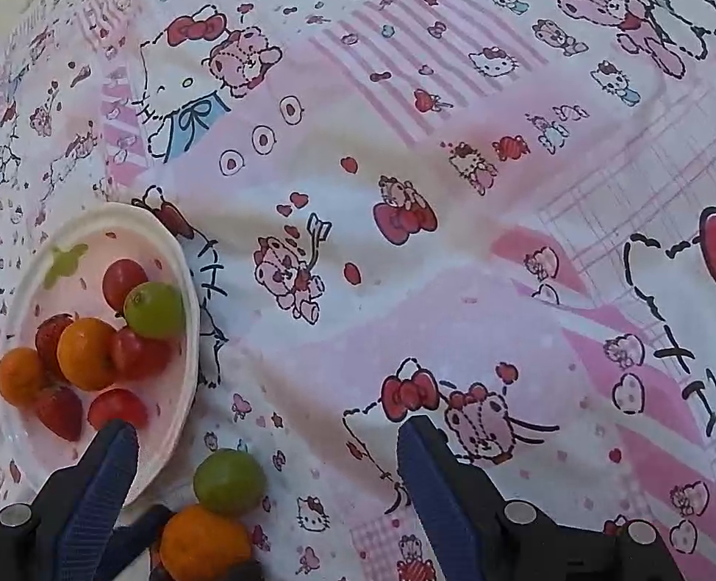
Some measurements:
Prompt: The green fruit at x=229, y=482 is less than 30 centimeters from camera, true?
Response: yes

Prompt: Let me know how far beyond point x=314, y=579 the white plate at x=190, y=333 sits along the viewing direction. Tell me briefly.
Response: About 4.5 centimeters.

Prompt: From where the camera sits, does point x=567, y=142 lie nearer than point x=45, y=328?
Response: yes

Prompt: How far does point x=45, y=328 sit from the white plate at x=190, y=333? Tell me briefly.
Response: About 12.5 centimeters apart.

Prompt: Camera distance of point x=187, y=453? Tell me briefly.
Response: Looks like 21.5 centimeters.

